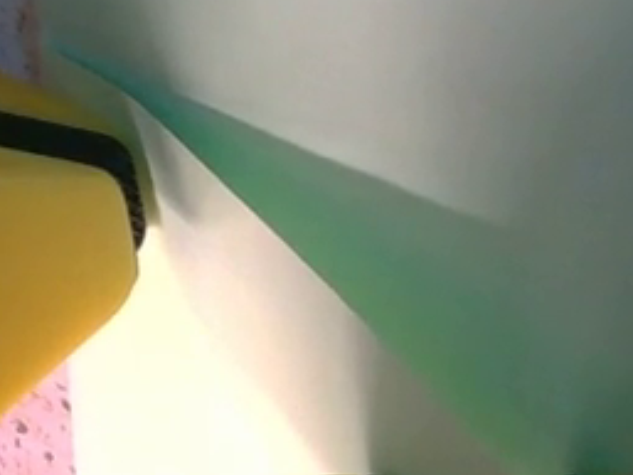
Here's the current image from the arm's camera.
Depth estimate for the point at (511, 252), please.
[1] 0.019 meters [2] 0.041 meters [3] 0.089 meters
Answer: 3
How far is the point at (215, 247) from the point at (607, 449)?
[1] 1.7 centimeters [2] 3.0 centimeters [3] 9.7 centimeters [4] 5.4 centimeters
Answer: 4
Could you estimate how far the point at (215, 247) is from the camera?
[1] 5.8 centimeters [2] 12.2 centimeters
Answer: 2
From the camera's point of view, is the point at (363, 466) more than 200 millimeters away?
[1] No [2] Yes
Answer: 1
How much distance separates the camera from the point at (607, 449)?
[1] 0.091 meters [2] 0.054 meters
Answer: 1
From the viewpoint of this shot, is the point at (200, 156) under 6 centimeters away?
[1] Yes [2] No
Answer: 2
